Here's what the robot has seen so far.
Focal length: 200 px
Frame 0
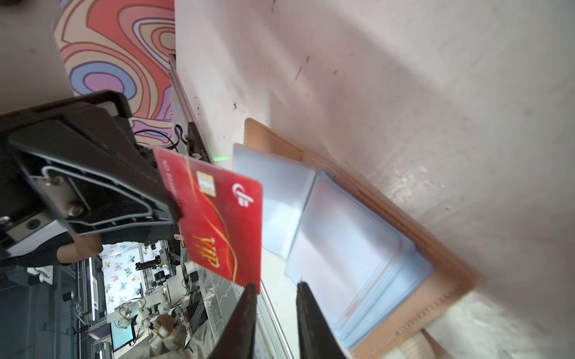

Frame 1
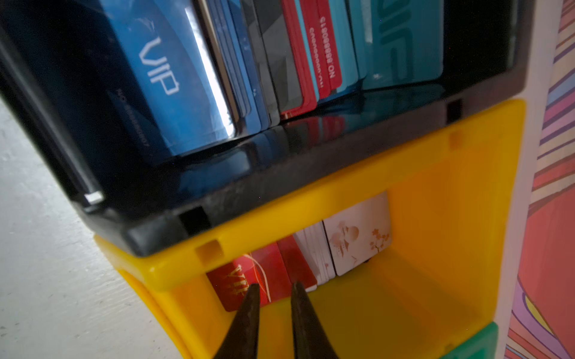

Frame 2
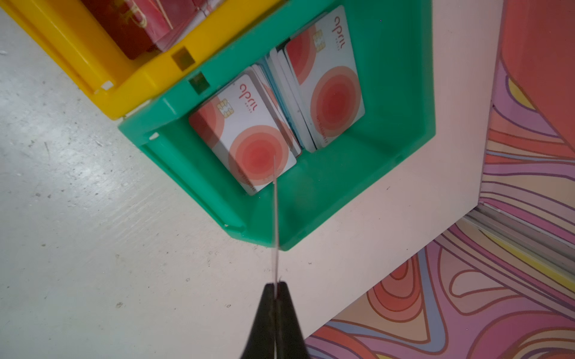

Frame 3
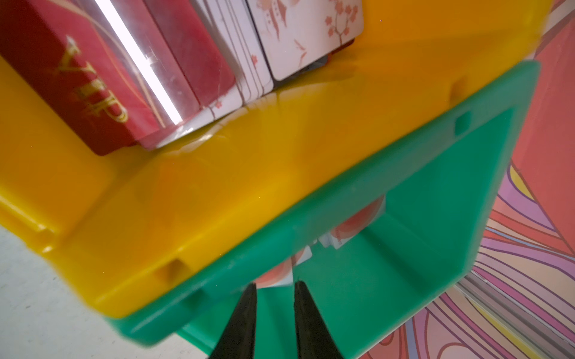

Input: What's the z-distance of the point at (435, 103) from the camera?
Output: Depth: 5.5 cm.
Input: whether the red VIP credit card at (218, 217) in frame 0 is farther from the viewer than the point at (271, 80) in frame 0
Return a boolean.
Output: False
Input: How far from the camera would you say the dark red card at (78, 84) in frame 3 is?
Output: That's 7.6 cm.
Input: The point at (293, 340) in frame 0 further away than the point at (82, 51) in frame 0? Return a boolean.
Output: False
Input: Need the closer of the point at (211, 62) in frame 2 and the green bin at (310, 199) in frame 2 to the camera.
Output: It looks like the point at (211, 62) in frame 2 is nearer.
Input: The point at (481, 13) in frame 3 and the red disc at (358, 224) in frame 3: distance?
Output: My estimate is 12.3 cm.
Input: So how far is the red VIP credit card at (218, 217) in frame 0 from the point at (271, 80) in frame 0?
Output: Around 11.9 cm.
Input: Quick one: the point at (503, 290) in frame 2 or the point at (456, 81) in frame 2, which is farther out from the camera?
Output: The point at (503, 290) in frame 2, it's more distant.
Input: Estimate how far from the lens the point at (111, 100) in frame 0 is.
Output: It's about 14.8 cm away.
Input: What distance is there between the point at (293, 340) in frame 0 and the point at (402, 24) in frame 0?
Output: It comes to 26.1 cm.
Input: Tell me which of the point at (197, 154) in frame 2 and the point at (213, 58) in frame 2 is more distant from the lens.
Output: The farther one is the point at (197, 154) in frame 2.
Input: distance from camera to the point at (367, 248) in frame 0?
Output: It's about 10.7 cm away.
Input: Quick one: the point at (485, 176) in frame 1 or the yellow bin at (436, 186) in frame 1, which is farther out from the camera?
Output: The yellow bin at (436, 186) in frame 1 is further.
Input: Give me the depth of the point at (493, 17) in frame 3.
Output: 6.2 cm, roughly.
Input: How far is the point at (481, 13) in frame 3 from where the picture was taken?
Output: Around 6.4 cm.
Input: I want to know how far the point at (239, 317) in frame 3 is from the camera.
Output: 7.1 cm from the camera.
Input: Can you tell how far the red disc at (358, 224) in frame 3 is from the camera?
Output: Its depth is about 15.6 cm.
